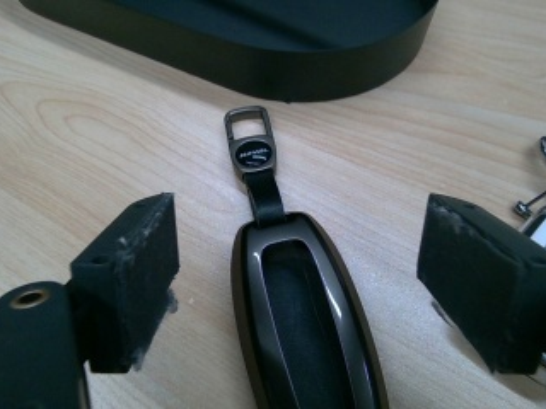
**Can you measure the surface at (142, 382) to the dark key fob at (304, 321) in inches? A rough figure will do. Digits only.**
2

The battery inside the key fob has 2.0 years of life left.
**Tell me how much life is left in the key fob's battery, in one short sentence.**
The key fob's battery has 2.0 years of life left.

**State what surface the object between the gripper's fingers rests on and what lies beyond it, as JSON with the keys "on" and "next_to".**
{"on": "light wood-grain table", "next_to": "black tray with rounded corners"}

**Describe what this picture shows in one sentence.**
Two black gripper fingers are positioned on either side of a dark key fob with a short strap and metal clip, lying on a light wood-grain surface near a black tray.

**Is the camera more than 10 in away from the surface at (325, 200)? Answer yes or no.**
no

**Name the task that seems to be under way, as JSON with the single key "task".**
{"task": "picking up the key fob, perhaps to place it in the black tray"}

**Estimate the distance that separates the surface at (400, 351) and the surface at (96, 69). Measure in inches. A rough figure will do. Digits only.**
8

